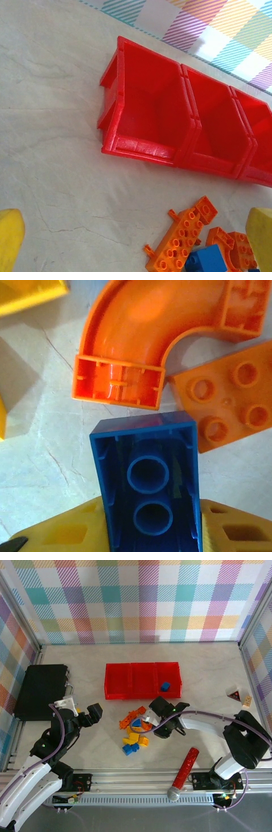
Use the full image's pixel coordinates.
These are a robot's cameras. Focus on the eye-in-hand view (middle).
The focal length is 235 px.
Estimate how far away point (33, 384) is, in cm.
9.8
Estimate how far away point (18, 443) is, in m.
0.10
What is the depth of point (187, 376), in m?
0.08
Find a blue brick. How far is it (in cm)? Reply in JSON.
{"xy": [150, 486], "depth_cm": 7.9}
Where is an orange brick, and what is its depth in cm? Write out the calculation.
Position in the image: (241, 390)
Opposite edges: (231, 354), (259, 431)
Span in the image = sqrt((259 - 231)^2 + (431 - 354)^2) = 82 px
Physical span ≈ 3.1 cm
Distance from the camera = focal length * physical span / span in the image = 235 * 3.1 / 82 = 8.9 cm
